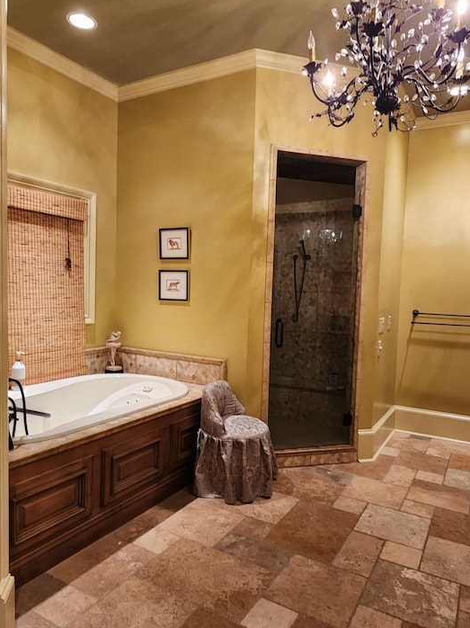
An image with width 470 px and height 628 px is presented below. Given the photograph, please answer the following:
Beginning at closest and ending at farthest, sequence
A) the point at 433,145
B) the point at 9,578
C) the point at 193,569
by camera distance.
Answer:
the point at 9,578 → the point at 193,569 → the point at 433,145

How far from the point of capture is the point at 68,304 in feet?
12.0

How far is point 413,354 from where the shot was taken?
14.6ft

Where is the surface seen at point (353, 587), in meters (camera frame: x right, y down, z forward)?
(0.57, 1.31, 2.07)

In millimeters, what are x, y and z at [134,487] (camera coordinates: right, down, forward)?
(-616, 1062, 2675)

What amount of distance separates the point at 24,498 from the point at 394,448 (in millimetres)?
3190

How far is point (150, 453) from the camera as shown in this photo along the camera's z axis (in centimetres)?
280

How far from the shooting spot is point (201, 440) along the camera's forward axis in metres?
3.02

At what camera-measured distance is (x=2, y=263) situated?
1616mm

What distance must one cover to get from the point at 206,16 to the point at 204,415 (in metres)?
2.62

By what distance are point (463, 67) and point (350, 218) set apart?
300 cm

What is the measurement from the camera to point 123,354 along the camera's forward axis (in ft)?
13.2

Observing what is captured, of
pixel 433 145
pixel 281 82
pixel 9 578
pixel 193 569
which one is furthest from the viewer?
pixel 433 145

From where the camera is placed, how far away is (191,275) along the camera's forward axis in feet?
12.1

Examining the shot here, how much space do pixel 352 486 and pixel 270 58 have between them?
10.6 ft

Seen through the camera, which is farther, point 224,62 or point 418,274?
point 418,274

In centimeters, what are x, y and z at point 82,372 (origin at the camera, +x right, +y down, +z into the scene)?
(-131, 51, 377)

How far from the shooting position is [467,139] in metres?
4.14

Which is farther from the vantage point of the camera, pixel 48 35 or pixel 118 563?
pixel 48 35

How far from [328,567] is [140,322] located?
99.7 inches

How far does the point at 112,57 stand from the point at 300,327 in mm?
3252

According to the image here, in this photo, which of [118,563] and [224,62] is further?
[224,62]

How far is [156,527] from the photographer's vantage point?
102 inches
